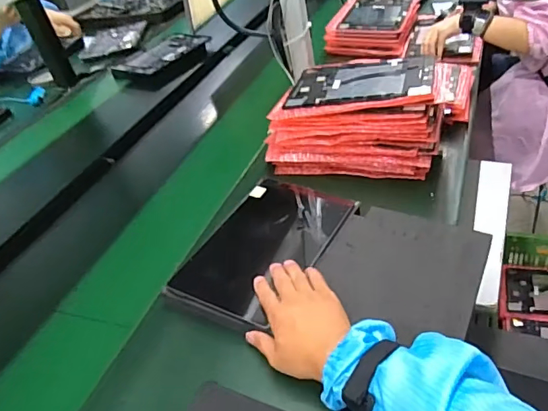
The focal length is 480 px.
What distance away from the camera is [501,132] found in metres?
1.261

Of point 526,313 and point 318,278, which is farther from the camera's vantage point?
point 526,313

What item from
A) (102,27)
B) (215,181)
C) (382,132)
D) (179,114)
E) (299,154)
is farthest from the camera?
(102,27)

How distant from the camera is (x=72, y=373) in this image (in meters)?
0.666

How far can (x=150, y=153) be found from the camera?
3.790 feet

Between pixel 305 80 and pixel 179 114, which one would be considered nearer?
pixel 305 80

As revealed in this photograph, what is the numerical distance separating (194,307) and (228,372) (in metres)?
0.104

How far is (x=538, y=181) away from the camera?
1212 millimetres

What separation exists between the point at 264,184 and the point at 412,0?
811 millimetres

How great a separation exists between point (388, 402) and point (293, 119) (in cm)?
50.4

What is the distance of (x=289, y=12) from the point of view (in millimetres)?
944

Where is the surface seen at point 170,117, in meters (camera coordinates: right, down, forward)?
(-0.245, -0.212, 1.193)

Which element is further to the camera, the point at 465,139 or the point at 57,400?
the point at 465,139

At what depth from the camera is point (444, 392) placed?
0.374 metres

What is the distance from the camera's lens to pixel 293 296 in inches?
22.56

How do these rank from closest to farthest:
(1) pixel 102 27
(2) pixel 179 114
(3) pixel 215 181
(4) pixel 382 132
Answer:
(4) pixel 382 132 → (3) pixel 215 181 → (2) pixel 179 114 → (1) pixel 102 27

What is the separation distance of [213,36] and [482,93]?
78.4 cm

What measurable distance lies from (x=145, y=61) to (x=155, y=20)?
1.457 ft

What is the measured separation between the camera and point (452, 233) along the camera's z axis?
658 millimetres

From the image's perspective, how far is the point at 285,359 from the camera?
1.746 ft

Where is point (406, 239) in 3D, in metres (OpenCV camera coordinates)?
(0.189, 0.048, 0.668)

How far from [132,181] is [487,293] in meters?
0.781

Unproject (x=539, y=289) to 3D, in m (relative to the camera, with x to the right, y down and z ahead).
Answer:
(0.732, 0.234, 1.256)
